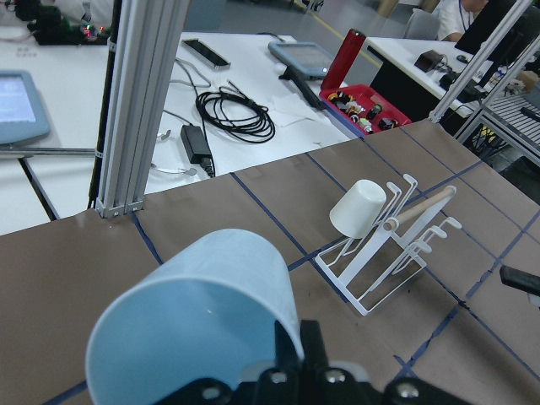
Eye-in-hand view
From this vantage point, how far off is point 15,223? 62.3 cm
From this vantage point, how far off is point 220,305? 20.1 cm
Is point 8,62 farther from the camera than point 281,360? yes
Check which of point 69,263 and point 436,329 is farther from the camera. point 436,329
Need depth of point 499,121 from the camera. 175.7 cm
